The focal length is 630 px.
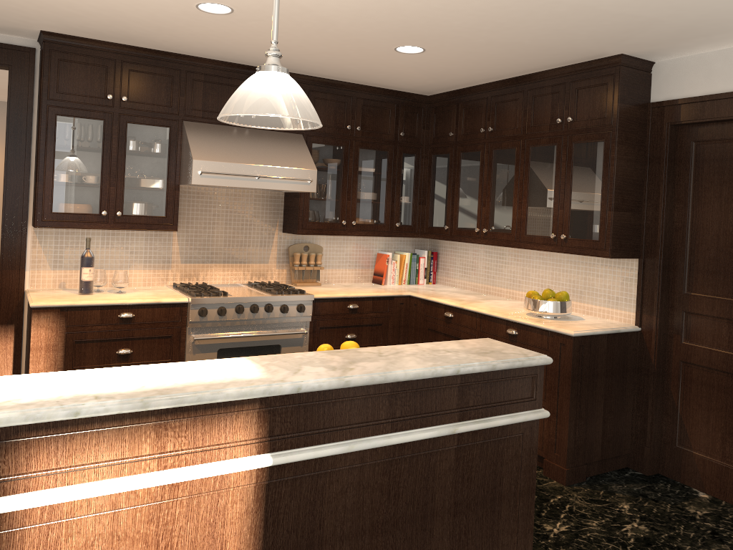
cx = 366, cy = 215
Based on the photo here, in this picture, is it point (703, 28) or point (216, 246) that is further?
point (216, 246)

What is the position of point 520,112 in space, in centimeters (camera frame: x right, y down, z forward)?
(112, -75, 460)

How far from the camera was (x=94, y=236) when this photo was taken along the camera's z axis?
14.7 ft

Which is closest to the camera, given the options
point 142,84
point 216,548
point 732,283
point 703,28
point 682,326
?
point 216,548

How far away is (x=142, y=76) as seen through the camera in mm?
4347

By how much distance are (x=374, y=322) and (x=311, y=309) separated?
24.1 inches

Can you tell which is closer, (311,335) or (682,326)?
(682,326)

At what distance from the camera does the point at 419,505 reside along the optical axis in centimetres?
193

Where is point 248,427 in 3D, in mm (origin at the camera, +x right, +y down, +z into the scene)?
(-307, 548, 1636)

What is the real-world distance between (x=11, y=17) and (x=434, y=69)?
107 inches

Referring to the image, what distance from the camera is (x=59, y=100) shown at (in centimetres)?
408

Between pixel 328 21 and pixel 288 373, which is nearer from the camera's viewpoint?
pixel 288 373

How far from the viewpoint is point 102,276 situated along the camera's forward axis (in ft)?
14.1

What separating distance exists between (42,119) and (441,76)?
2.77 meters

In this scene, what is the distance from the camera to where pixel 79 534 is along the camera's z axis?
1.44 meters

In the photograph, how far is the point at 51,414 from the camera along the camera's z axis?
1375 mm

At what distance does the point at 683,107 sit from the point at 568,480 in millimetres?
2334

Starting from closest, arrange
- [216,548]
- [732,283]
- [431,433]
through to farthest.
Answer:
[216,548] < [431,433] < [732,283]

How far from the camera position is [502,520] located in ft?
6.91

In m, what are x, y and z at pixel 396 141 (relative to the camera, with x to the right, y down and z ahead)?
(0.25, -0.63, 5.42)

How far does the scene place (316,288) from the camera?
5055mm

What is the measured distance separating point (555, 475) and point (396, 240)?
2566 millimetres

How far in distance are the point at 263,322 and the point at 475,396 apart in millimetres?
2682
